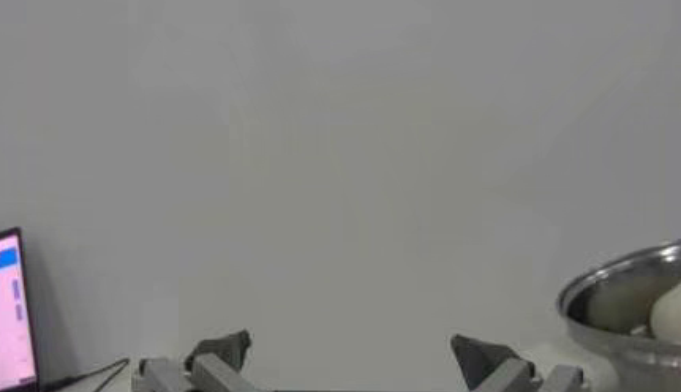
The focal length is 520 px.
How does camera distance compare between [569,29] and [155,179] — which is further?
[155,179]

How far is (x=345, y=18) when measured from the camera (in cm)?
73.1

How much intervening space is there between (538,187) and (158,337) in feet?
1.955

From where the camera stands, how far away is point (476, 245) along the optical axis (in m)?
0.718

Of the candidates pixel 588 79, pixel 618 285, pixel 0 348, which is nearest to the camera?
pixel 618 285

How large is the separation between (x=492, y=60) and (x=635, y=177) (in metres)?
0.244

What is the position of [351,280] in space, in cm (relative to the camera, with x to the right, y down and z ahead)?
(1.5, 12.1, 74.2)

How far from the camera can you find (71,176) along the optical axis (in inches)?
31.19

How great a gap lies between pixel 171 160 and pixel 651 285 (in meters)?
0.632

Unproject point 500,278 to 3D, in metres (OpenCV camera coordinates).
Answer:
(0.220, 0.115, 0.716)

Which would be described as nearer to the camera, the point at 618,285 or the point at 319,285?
the point at 618,285

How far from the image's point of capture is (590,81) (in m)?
0.691

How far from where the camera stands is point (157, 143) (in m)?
0.773

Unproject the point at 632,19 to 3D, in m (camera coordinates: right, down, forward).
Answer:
(0.377, -0.227, 0.681)

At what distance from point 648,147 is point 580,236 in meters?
0.143

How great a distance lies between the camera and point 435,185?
2.368 feet

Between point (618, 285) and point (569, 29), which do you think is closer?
point (618, 285)

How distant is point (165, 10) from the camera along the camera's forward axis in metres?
0.765

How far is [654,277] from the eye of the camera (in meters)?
0.516

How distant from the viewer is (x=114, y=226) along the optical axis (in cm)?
78.6

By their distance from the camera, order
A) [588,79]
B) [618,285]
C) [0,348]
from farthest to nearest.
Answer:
[0,348] > [588,79] > [618,285]

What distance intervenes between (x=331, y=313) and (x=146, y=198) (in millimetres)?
326

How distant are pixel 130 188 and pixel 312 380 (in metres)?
0.395
